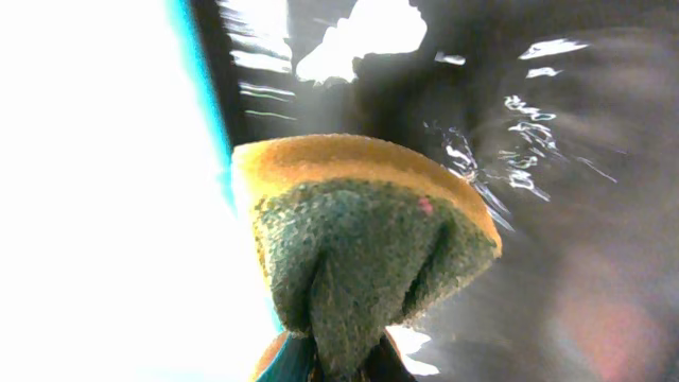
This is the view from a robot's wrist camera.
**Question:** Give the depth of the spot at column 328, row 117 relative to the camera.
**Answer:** around 13.3 cm

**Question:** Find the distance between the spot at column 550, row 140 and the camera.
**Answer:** around 11.8 cm

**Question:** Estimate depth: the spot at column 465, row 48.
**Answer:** around 11.0 cm

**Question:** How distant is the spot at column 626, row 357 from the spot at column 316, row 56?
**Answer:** around 19.0 cm

